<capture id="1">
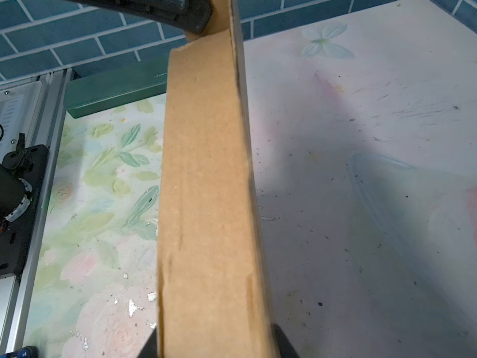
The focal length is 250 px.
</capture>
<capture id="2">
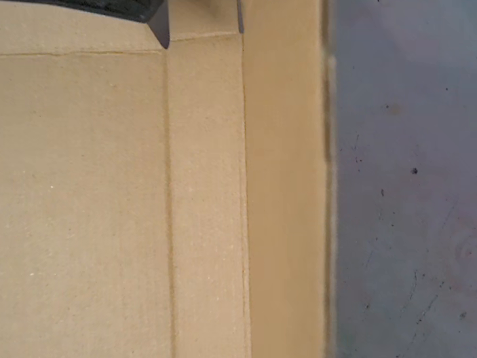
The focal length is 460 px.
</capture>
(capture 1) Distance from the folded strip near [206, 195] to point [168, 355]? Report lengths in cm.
about 5.1 cm
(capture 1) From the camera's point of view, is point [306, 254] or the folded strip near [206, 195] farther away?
point [306, 254]
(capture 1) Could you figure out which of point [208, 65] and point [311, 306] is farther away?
point [311, 306]
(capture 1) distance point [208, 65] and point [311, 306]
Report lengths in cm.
about 22.6 cm
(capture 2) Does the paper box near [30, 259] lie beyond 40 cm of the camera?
no
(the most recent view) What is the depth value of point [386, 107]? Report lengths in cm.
about 23.7 cm
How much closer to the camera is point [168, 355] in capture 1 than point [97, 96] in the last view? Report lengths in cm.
18.4 cm
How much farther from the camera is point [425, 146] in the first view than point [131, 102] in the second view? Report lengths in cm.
9.7 cm
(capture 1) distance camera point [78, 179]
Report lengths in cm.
about 34.8 cm
